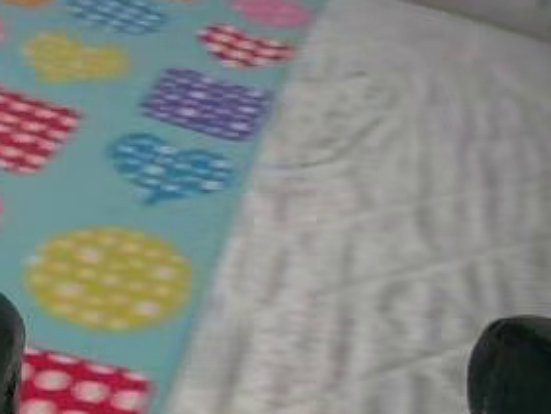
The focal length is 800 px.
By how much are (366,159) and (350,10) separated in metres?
0.47

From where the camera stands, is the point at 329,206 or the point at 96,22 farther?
the point at 96,22

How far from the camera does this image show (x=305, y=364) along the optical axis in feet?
1.97

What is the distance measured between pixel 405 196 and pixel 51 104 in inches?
15.12

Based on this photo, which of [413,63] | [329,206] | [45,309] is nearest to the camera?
[45,309]

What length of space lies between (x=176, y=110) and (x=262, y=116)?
0.10 meters

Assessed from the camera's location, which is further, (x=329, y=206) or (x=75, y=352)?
(x=329, y=206)

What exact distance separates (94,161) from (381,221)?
28.7cm

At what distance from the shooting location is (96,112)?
0.84 metres

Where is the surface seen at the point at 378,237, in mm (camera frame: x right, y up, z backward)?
(97, -31, -772)

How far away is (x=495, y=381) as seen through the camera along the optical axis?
0.10m

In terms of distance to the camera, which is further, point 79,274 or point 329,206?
point 329,206

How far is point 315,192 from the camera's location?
2.673ft

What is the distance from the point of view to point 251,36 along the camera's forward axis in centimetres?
110.7

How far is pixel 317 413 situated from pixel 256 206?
0.849 ft

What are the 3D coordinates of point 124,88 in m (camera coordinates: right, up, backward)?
(-0.171, 0.132, -0.899)

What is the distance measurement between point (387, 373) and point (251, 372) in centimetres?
11.0

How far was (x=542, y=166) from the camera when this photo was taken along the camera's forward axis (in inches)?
38.90

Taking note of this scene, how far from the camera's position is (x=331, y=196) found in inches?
32.20

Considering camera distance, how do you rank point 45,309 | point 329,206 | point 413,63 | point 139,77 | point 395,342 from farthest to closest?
point 413,63 > point 139,77 > point 329,206 > point 395,342 > point 45,309

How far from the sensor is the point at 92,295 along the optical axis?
606mm

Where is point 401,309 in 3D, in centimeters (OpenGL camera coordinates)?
(10.7, -8.9, -68.6)

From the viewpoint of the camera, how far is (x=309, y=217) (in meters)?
0.77
